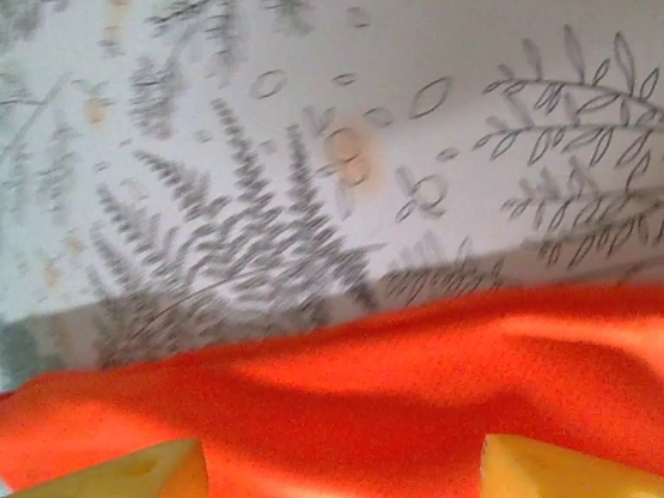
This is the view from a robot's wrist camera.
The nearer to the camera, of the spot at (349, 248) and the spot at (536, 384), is the spot at (536, 384).
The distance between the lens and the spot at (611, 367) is 96 millimeters.
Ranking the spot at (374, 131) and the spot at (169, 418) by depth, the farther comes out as the spot at (169, 418).
